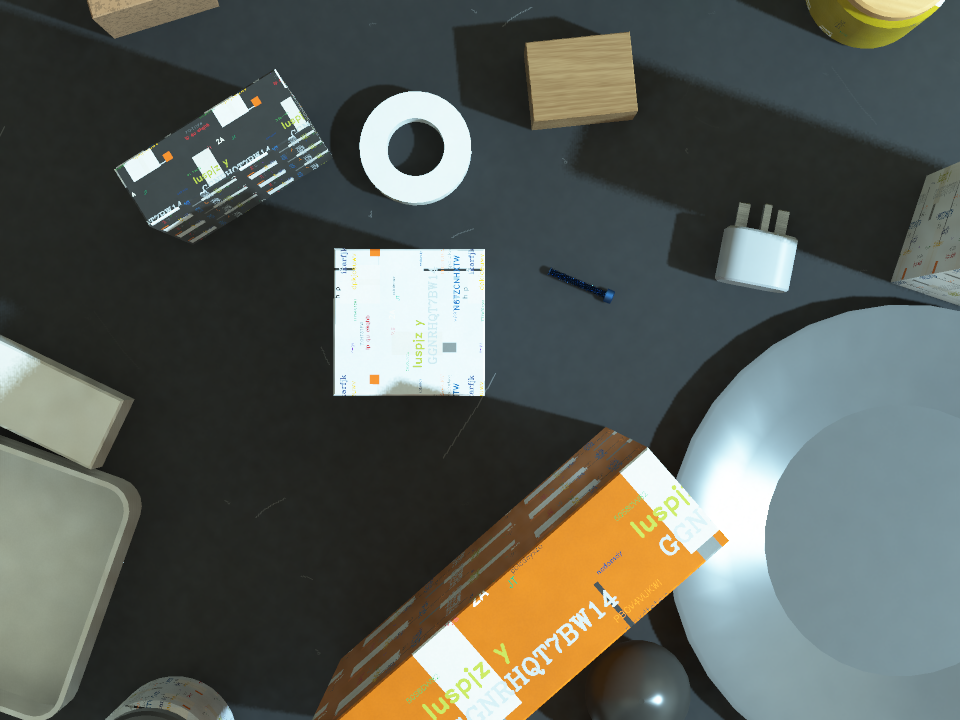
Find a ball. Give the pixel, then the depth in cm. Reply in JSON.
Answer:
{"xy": [637, 684], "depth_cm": 118.7}

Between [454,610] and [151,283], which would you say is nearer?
[454,610]

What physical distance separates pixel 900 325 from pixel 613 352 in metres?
0.159

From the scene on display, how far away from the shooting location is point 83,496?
4.069ft

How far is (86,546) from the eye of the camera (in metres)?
1.240

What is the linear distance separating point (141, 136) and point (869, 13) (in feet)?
1.330

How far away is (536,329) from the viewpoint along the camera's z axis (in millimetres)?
1244

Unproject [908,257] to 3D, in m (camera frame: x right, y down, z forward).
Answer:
(0.234, -0.056, 1.213)

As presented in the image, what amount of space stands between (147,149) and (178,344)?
0.190m

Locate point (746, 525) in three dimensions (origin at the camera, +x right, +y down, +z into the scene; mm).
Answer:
(148, 92, 1236)

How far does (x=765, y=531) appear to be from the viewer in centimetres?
123.9

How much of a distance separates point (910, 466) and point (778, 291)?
4.88 inches

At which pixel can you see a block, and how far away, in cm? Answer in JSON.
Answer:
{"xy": [580, 80], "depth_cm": 119.9}

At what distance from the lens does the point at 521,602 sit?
3.063ft

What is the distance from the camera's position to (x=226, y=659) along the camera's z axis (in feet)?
4.078

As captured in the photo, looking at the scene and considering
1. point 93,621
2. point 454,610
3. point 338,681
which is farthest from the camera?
point 93,621

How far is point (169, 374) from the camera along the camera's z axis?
1.243 meters

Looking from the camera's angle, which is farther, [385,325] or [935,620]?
[935,620]

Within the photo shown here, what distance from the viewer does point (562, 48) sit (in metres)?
1.199
